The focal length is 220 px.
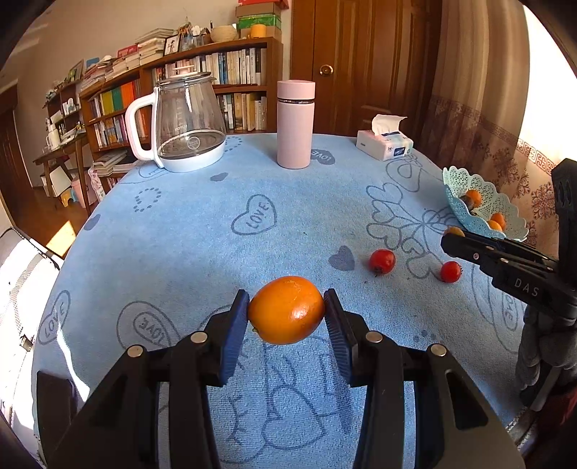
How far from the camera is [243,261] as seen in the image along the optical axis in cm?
23.6

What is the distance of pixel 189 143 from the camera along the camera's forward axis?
13.88 inches

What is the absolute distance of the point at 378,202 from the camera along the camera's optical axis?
12.91 inches

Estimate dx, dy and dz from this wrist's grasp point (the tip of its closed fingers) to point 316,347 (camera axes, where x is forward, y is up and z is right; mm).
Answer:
(40, -57, 25)

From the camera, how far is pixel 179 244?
24.8 cm

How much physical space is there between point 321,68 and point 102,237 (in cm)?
126.1

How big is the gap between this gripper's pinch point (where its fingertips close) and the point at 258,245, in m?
0.13

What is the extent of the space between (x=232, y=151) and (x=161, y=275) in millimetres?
330

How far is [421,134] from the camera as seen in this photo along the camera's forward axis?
1025 mm

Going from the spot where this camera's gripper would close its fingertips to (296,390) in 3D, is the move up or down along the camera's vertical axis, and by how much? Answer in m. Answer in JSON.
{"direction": "down", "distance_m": 0.081}

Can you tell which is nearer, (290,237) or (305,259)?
(305,259)

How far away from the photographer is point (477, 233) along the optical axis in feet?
0.85

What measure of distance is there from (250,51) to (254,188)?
98.8 cm

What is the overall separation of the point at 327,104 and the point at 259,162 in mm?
964

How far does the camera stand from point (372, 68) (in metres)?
0.89

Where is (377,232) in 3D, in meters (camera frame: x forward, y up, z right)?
(0.278, 0.007, 0.121)

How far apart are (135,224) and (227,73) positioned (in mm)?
1070

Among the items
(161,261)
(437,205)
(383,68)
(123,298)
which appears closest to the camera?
(123,298)

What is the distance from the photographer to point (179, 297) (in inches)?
7.75

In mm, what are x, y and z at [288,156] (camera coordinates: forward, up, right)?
(385, 149, 3)

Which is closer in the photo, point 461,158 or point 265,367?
point 265,367

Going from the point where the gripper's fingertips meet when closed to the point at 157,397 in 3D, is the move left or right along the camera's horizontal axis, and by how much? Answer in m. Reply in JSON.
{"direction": "left", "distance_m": 0.047}

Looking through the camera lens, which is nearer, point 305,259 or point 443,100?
point 305,259

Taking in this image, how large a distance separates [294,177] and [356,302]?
235 mm

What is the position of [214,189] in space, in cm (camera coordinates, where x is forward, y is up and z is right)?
(33.4, 7.7, -11.4)

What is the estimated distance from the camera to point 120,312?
0.17 meters

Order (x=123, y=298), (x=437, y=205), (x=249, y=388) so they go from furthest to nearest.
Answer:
(x=437, y=205)
(x=123, y=298)
(x=249, y=388)
